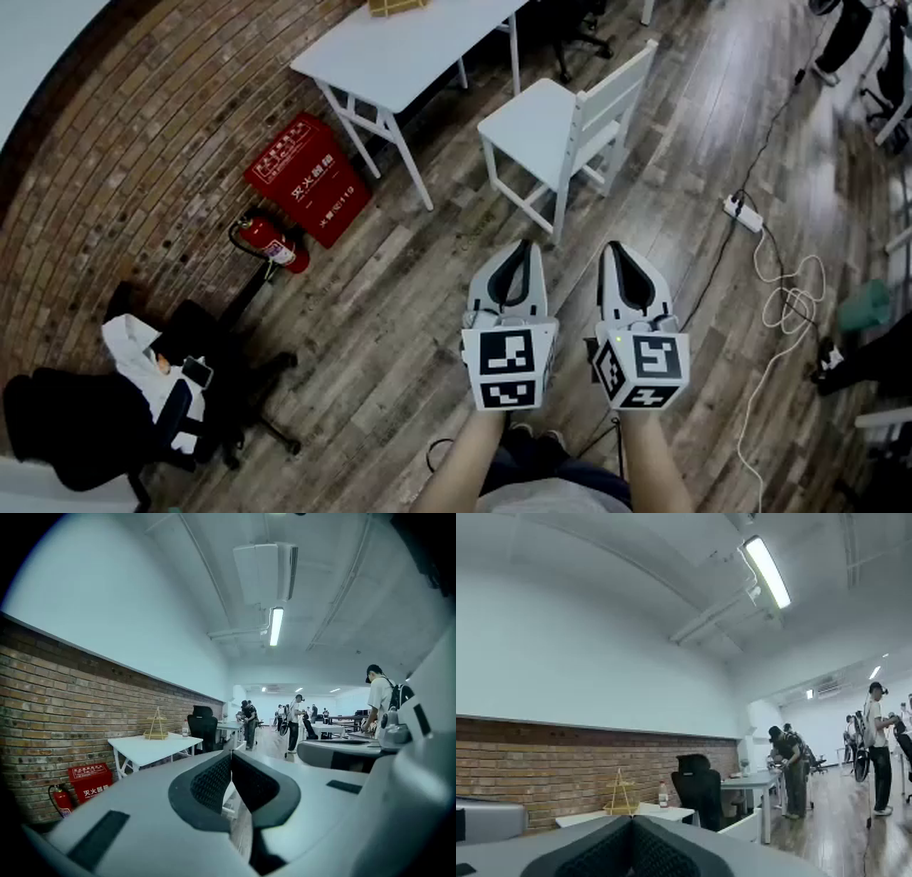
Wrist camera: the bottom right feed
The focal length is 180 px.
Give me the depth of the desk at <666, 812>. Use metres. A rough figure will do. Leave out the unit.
1.0
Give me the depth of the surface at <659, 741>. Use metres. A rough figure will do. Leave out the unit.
1.8
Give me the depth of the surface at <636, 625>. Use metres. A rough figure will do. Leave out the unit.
2.1
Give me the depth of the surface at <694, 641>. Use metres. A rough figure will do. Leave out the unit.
3.1
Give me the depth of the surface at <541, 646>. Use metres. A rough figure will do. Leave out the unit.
1.1
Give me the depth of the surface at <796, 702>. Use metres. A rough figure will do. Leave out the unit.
5.2
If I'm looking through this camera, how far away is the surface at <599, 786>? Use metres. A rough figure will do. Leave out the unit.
1.2
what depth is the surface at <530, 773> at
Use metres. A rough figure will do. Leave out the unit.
0.8
